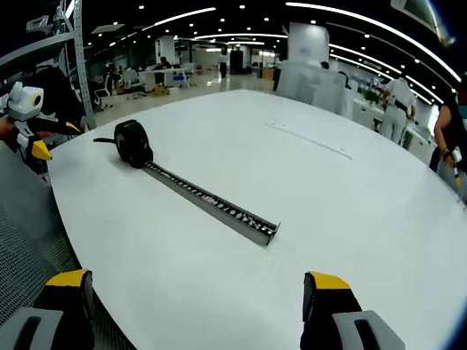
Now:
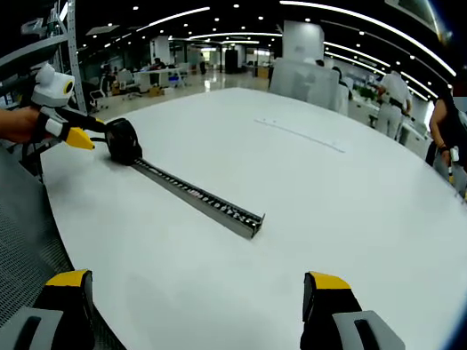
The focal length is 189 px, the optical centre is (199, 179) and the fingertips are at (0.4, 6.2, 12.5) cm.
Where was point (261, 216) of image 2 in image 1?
[276, 224]
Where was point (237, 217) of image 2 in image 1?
[252, 224]
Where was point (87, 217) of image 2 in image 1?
[94, 218]
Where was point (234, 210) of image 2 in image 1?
[249, 218]
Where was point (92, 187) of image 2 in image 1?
[100, 189]
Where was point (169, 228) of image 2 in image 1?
[178, 232]
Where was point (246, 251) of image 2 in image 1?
[259, 258]
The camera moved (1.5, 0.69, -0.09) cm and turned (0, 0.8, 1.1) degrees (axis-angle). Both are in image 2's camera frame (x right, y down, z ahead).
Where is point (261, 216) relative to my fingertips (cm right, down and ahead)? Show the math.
Match in image 1: (276, 224)
Lens distortion: too large to triangulate
Depth by eye ~ 22.9 cm
Right of the camera ~ 7.9 cm
Down from the camera ~ 4.7 cm
From the fingertips = (right, down, depth) - fingertips = (7.9, 4.7, 22.9) - (0.4, 6.2, 12.5) = (7.5, -1.5, 10.4) cm
If I closed now, would that point be between the fingertips? no
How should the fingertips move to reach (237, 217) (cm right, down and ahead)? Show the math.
Match in image 1: (252, 224)
Lens distortion: too large to triangulate
Depth by eye ~ 22.2 cm
Right of the camera = (x - centre x) * depth / focal length = (237 - 199) * 22.2 / 189 = 4.5 cm
Down from the camera = (y - centre y) * depth / focal length = (217 - 179) * 22.2 / 189 = 4.5 cm
From the fingertips = (right, down, depth) - fingertips = (4.5, 4.5, 22.2) - (0.4, 6.2, 12.5) = (4.1, -1.7, 9.7) cm
If I closed now, would that point be between the fingertips? no
